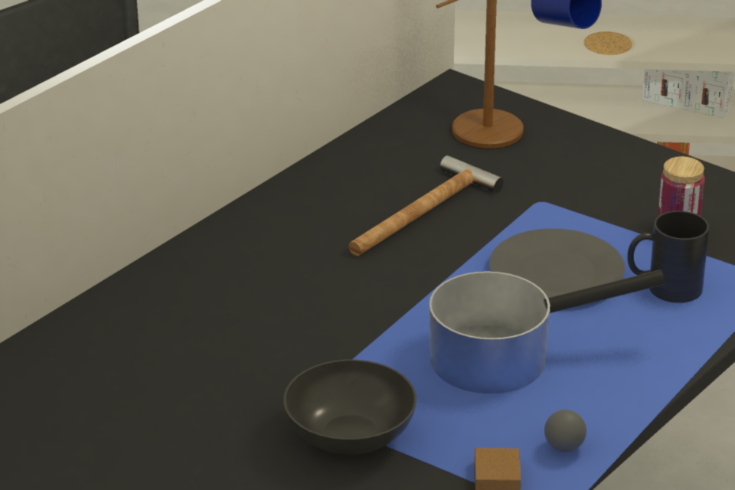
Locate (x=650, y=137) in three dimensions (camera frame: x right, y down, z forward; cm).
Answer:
(55.9, -21.3, 411.0)

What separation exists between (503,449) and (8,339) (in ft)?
2.505

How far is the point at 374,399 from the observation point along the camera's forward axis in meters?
2.874

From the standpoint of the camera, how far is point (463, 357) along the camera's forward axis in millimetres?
2888

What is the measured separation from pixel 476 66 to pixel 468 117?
188.1 centimetres

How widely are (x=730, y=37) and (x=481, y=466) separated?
5.375ft

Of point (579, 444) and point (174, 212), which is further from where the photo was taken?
point (174, 212)

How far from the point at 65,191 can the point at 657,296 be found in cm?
89.1

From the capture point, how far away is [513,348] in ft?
9.430

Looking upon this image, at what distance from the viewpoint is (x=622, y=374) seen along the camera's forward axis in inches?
116.15

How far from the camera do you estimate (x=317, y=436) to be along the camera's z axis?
107.88 inches

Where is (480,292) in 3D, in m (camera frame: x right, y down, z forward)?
(0.164, 0.069, 3.016)

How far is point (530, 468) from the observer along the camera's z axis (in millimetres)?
2772

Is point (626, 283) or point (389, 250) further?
point (389, 250)

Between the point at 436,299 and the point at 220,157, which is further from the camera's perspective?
the point at 220,157

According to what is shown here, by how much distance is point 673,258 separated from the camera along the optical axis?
306.1cm

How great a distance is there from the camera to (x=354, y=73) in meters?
3.502
